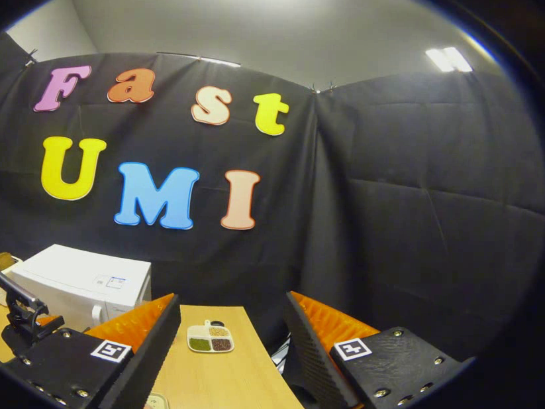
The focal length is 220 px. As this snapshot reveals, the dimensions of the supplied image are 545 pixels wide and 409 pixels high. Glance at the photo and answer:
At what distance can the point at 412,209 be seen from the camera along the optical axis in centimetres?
59.4

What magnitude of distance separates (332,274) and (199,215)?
646 mm

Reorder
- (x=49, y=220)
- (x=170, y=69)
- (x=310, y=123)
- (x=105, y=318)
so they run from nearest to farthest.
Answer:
(x=105, y=318) → (x=49, y=220) → (x=170, y=69) → (x=310, y=123)

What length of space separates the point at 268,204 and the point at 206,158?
386 millimetres

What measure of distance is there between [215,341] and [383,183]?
33.40 inches

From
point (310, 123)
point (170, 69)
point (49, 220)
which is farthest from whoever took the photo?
point (310, 123)

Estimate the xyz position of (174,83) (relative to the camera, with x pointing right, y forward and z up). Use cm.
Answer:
(-43.4, 78.8, 67.1)

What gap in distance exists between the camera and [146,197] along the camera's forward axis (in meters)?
0.78

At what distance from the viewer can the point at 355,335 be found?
87 millimetres

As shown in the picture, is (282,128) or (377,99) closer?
(377,99)

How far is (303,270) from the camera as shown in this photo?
0.94 meters

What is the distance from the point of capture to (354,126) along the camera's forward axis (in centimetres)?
84.4

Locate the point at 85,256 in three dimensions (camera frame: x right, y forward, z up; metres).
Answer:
(-0.625, 0.492, -0.203)

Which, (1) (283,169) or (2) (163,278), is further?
(1) (283,169)

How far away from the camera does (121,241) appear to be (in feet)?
2.39

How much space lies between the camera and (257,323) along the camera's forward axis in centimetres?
104.6

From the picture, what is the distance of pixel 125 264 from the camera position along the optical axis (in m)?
0.55

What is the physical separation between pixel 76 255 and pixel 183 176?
1.895 ft

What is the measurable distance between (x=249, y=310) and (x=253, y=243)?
0.44 metres

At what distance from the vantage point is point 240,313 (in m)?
0.79

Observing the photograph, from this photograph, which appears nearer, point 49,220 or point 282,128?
point 49,220

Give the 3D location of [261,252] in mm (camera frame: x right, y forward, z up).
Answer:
(-51, 1030, -268)

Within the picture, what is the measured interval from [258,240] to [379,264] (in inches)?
22.81
